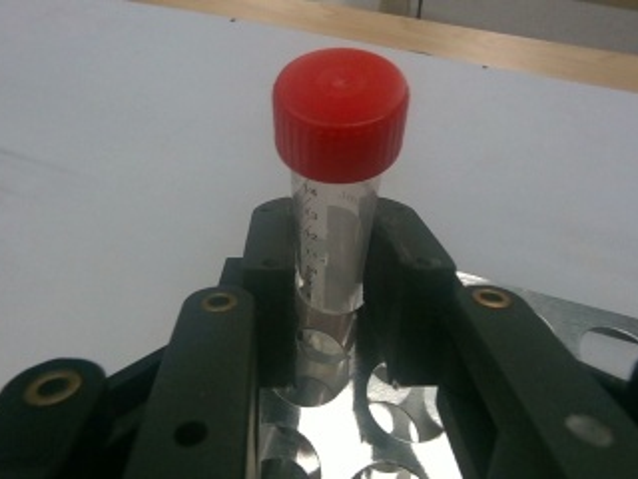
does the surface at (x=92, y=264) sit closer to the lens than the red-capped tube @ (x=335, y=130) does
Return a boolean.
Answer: False
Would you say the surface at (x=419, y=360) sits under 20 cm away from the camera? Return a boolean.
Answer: True
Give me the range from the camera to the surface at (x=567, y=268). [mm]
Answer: About 213 mm
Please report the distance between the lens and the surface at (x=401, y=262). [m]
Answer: About 0.078 m
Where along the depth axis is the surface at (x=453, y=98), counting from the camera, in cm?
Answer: About 29.8 cm
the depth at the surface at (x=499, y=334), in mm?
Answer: About 65 mm
